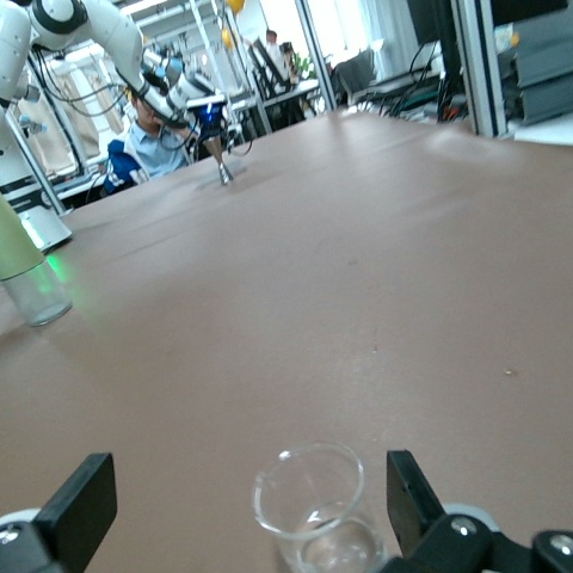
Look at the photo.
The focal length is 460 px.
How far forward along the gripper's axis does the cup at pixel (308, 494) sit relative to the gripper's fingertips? 9.5 centimetres.
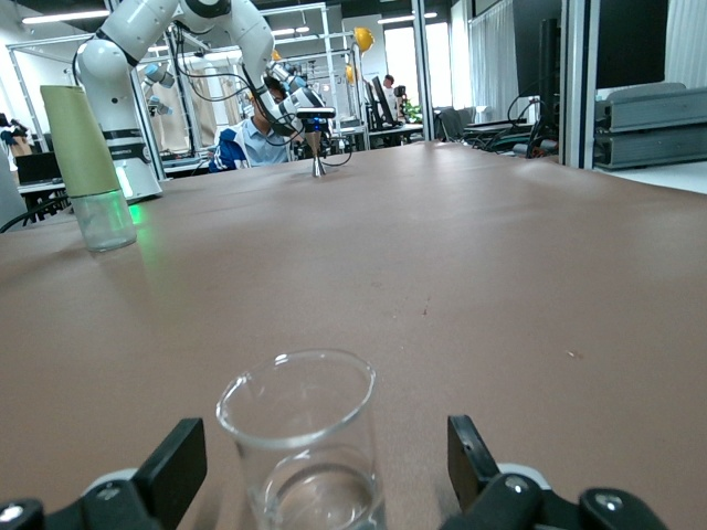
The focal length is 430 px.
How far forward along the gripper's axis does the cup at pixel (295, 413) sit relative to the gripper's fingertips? 5.4 centimetres.
